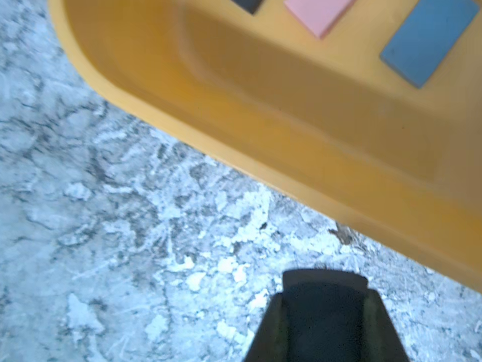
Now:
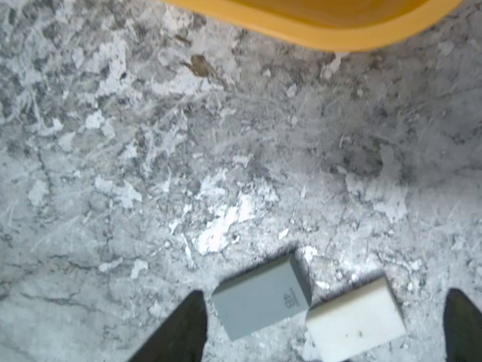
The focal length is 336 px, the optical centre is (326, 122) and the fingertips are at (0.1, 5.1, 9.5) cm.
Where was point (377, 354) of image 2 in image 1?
out of view
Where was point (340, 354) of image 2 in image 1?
out of view
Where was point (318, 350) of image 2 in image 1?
out of view
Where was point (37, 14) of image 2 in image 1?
[187, 153]
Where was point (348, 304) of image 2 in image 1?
out of view
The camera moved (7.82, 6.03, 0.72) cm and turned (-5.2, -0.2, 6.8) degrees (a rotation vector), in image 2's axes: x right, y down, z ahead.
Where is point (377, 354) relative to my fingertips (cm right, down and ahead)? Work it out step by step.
Same point in image 1: out of view, so can't triangulate
Depth ≈ 17.4 cm
Right of the camera ≈ 2.7 cm
Down from the camera ≈ 11.2 cm
From the fingertips = (right, down, depth) - fingertips = (2.7, 11.2, 17.4) - (0.1, 5.1, 9.5) = (2.6, 6.1, 7.9) cm
Between the fingers? no
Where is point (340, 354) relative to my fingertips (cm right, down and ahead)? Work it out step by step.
Same point in image 1: out of view, so can't triangulate
Depth ≈ 16.6 cm
Right of the camera ≈ 0.7 cm
Down from the camera ≈ 10.7 cm
From the fingertips = (right, down, depth) - fingertips = (0.7, 10.7, 16.6) - (0.1, 5.1, 9.5) = (0.6, 5.6, 7.1) cm
Between the fingers? no
